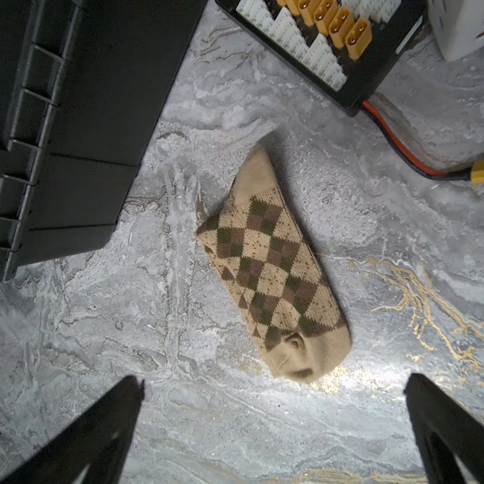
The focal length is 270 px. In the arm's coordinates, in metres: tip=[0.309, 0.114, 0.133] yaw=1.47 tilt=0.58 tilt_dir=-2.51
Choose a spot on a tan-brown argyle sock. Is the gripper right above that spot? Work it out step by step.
Tan-brown argyle sock: at (255, 244)
Spot straight below the gripper: (344, 300)
Error right in the image ≈ -0.072 m
Error up in the image ≈ 0.040 m
Image right, in the arm's axes = (cos(yaw), sin(yaw)) = (cos(1.47), sin(1.47)) = (0.101, 0.995)
Image up, in the arm's axes = (-sin(yaw), cos(yaw)) = (-0.995, 0.101)
Move = error right × image right + error up × image up = -0.072 × (0.101, 0.995) + 0.040 × (-0.995, 0.101) = (-0.047, -0.068) m
Target = tip + move = (0.309, 0.114) + (-0.047, -0.068) = (0.262, 0.046) m
Distance to move = √((-0.047)² + (-0.068)²) = 0.083 m
Lined up (within 0.02 m)? 0.083 ≥ 0.02, so no
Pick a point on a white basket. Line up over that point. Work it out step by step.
White basket: at (467, 22)
Spot straight below the gripper: (344, 300)
Error right in the image ≈ 0.064 m
Error up in the image ≈ 0.143 m
Image right, in the arm's axes = (cos(yaw), sin(yaw)) = (cos(1.47), sin(1.47)) = (0.101, 0.995)
Image up, in the arm's axes = (-sin(yaw), cos(yaw)) = (-0.995, 0.101)
Move = error right × image right + error up × image up = 0.064 × (0.101, 0.995) + 0.143 × (-0.995, 0.101) = (-0.136, 0.078) m
Target = tip + move = (0.309, 0.114) + (-0.136, 0.078) = (0.173, 0.192) m
Distance to move = √((-0.136)² + 0.078²) = 0.157 m
Lined up already (within 0.02 m)? 0.157 ≥ 0.02, so no
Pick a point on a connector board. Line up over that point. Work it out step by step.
Connector board: at (341, 41)
Spot straight below the gripper: (344, 300)
Error right in the image ≈ 0.000 m
Error up in the image ≈ 0.168 m
Image right, in the arm's axes = (cos(yaw), sin(yaw)) = (cos(1.47), sin(1.47)) = (0.101, 0.995)
Image up, in the arm's axes = (-sin(yaw), cos(yaw)) = (-0.995, 0.101)
Move = error right × image right + error up × image up = 0.000 × (0.101, 0.995) + 0.168 × (-0.995, 0.101) = (-0.167, 0.017) m
Target = tip + move = (0.309, 0.114) + (-0.167, 0.017) = (0.142, 0.131) m
Distance to move = √((-0.167)² + 0.017²) = 0.168 m
Lined up already (within 0.02 m)? 0.168 ≥ 0.02, so no
